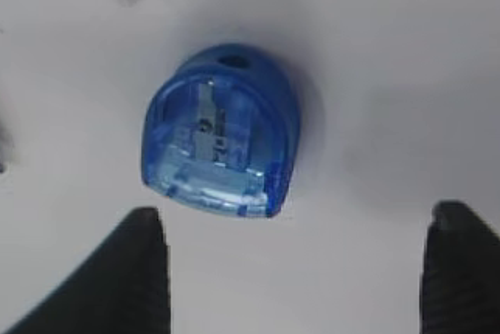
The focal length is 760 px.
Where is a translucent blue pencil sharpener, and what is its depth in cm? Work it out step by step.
Position in the image: (222, 126)
Opposite edges: (206, 211), (239, 45)
Apparent size = √((239 - 206)² + (211 - 45)²) = 169 px
True size ≈ 4.1 cm
Depth = focal length × true size / apparent size = 760 × 4.1 / 169 = 18.4 cm
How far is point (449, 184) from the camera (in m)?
0.192
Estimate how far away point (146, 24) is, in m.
0.193
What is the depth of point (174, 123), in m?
0.181
